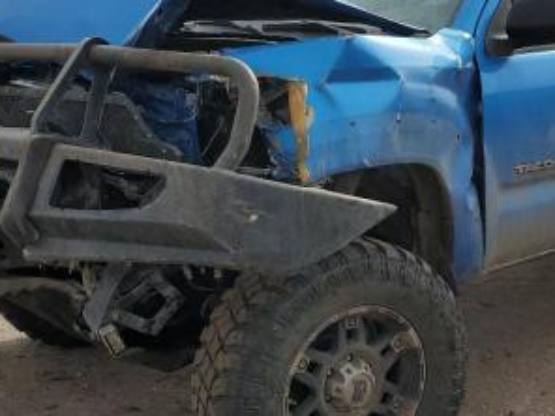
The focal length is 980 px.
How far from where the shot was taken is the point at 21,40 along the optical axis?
3.26 meters

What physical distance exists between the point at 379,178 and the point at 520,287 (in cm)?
235

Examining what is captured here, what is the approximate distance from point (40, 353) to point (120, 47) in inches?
83.5

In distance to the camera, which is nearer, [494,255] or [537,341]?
[494,255]

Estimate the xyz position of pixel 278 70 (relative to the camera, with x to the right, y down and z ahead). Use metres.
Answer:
(0.00, -0.39, 2.81)

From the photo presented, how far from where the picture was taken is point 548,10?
3205mm

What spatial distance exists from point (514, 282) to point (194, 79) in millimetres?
3107

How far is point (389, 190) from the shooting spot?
11.0 feet

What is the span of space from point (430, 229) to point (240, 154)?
39.1 inches

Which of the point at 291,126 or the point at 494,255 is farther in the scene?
the point at 494,255

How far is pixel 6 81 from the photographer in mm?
3428

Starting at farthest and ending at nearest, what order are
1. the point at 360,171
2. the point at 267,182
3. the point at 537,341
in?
the point at 537,341, the point at 360,171, the point at 267,182

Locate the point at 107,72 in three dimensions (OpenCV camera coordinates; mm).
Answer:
(-477, -386, 2849)

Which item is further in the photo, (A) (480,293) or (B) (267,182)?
(A) (480,293)

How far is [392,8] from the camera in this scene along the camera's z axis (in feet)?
12.0

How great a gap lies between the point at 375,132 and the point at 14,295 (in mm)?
1349

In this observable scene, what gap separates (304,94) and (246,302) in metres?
0.62

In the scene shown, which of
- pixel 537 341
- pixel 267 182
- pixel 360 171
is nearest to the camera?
pixel 267 182

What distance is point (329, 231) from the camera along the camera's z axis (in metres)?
2.75

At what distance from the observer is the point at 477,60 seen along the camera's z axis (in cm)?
333

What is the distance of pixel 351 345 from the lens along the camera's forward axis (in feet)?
9.82

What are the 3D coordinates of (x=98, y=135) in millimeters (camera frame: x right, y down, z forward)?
(-507, -207, 2874)

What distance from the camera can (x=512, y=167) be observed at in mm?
3444
